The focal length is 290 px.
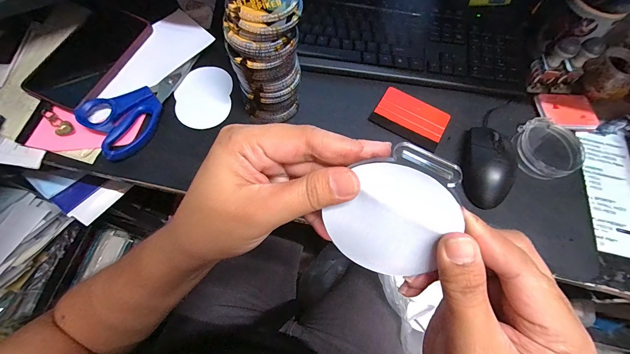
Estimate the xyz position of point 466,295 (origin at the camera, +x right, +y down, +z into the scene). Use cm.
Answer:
(7.2, 5.6, 13.7)

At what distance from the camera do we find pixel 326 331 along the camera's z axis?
0.47m

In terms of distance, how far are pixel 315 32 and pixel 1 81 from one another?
1.478 ft

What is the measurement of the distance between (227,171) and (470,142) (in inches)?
13.51

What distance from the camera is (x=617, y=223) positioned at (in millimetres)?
368

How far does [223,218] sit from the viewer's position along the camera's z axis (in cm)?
15.0

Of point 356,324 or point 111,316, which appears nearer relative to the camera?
point 111,316

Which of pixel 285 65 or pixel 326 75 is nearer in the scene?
pixel 285 65

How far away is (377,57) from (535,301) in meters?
0.39

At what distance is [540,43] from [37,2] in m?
0.71

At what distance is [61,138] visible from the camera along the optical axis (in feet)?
1.20

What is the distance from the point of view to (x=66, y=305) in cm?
25.4

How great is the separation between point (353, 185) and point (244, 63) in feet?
0.75

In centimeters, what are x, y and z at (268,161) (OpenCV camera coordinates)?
(-2.5, -0.8, 15.4)

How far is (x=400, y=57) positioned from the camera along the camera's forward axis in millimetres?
437

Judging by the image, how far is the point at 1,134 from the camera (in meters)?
0.37

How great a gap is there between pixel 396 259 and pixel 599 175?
1.380 feet

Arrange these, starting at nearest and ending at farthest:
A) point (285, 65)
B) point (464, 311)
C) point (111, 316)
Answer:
point (464, 311), point (111, 316), point (285, 65)

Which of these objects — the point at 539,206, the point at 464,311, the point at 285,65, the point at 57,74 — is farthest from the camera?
the point at 57,74

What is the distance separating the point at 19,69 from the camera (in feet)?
1.29

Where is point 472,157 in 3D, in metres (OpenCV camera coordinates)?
(0.204, -0.026, 0.372)

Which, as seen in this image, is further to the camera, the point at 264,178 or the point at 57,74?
the point at 57,74

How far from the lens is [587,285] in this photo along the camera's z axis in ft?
1.11
